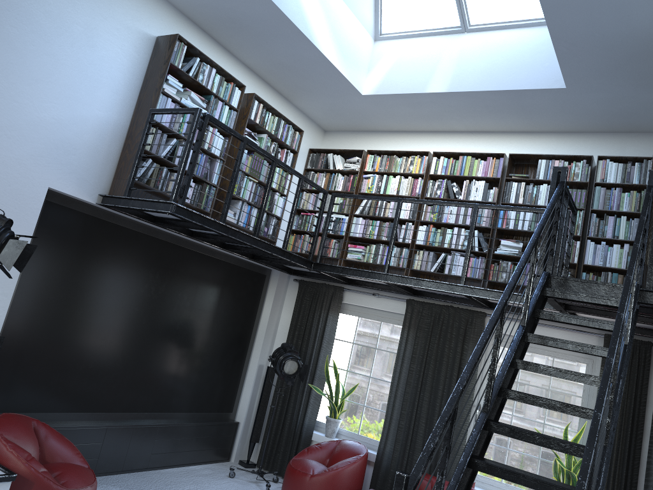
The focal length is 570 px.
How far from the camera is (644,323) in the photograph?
4609 millimetres

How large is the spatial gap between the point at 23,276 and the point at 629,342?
4460 millimetres

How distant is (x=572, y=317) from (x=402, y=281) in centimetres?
239

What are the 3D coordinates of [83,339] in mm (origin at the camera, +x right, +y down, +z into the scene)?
(-2230, 1076, 5181)

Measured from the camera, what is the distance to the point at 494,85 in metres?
5.77

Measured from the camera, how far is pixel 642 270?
373 centimetres

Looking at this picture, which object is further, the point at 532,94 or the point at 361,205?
the point at 361,205

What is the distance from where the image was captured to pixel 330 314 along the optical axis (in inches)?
279

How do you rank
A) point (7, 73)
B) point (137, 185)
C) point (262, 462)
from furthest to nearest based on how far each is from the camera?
point (262, 462) > point (137, 185) > point (7, 73)

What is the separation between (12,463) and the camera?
3.67m

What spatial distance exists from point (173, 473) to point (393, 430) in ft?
7.90

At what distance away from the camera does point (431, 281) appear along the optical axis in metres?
5.62

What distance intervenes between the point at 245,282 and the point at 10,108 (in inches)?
136

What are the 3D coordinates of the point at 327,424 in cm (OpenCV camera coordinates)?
(1, 240, 670)

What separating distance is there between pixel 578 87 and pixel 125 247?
180 inches

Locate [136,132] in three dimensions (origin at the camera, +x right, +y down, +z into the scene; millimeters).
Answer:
(-1741, -822, 5169)

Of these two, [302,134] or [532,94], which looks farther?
[302,134]

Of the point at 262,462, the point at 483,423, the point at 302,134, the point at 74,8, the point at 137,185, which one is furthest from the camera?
the point at 302,134

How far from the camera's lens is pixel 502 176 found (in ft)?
20.6

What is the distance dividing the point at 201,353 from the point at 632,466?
176 inches

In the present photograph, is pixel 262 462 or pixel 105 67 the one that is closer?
pixel 105 67

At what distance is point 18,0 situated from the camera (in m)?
4.31

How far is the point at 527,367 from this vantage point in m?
3.27
